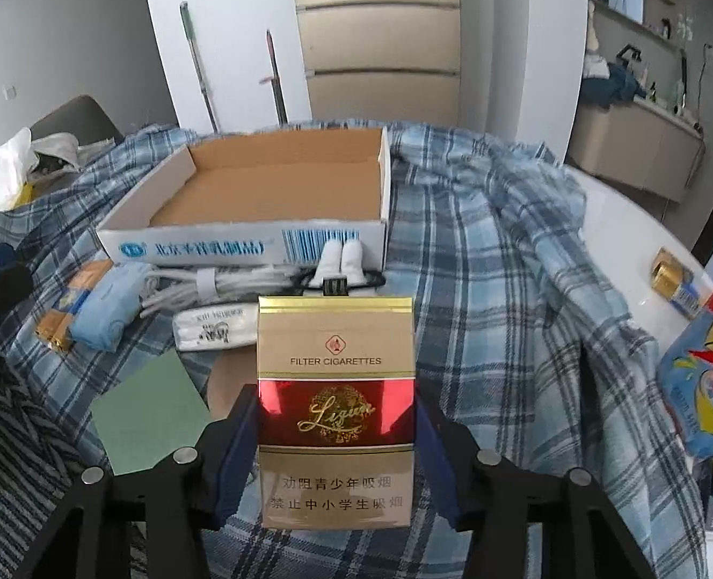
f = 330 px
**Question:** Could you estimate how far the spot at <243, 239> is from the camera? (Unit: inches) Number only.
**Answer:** 8.3

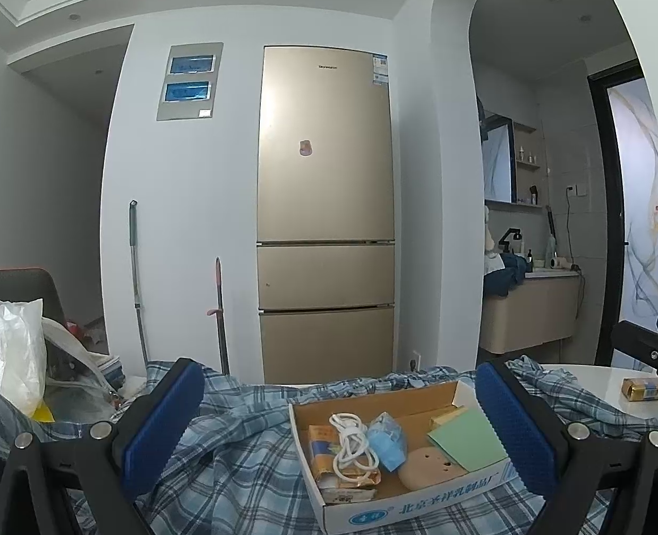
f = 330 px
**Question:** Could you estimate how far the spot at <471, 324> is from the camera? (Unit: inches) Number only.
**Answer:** 56.7

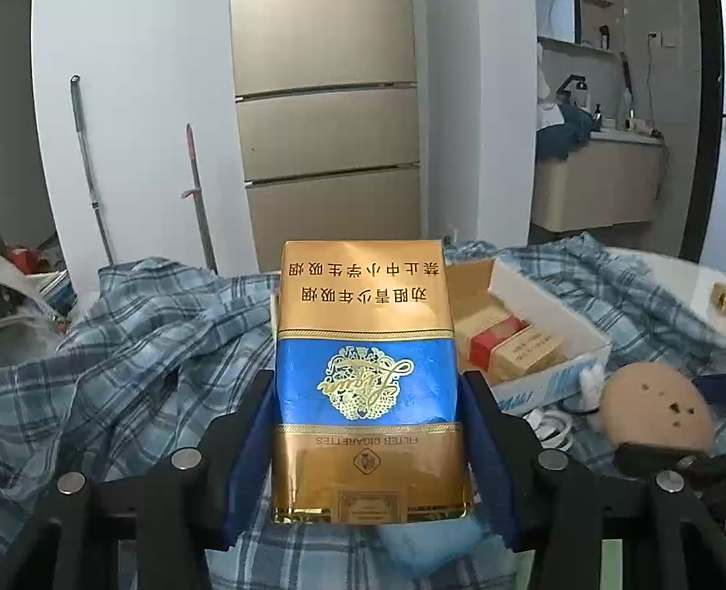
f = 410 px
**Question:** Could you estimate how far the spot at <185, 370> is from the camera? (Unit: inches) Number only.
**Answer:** 12.5

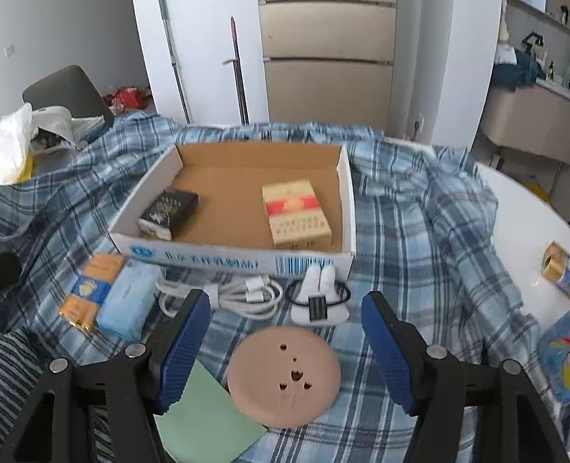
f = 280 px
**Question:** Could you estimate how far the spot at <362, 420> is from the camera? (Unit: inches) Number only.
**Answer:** 6.6

